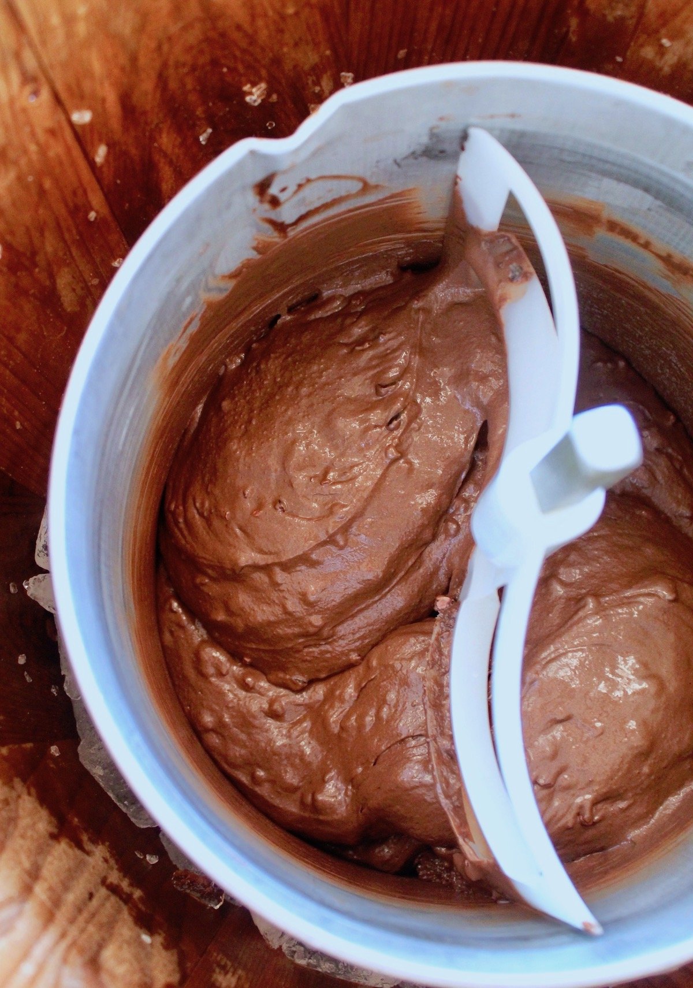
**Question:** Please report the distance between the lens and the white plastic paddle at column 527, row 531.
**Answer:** 195 mm.

